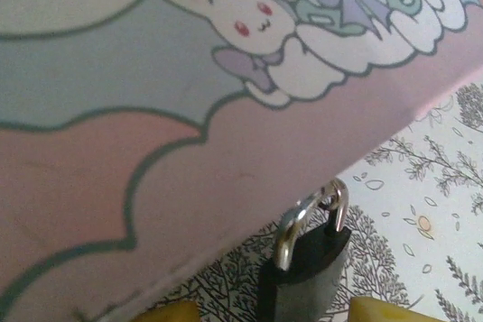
Q1. I want to know how far the padlock at <298, 280> is from the camera.
(a) 15.4 cm
(b) 9.7 cm
A1. b

Q2. how do i move the hand so it points straight at the padlock at <298, 280>, left/right and up/down
[cm]
A2. Right 0.7 cm and up 0.6 cm

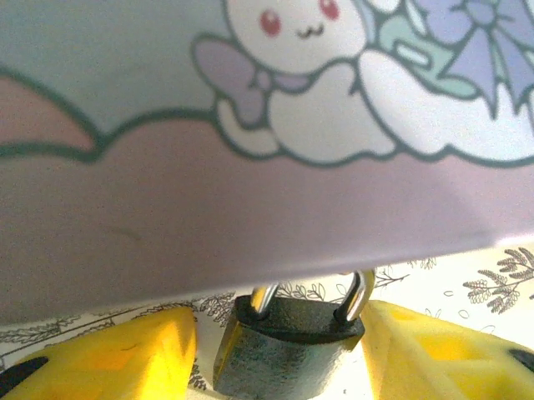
Q3. I want to know how far the padlock at <284, 347> is from the camera.
(a) 4.9 cm
(b) 7.3 cm
(c) 3.4 cm
A3. b

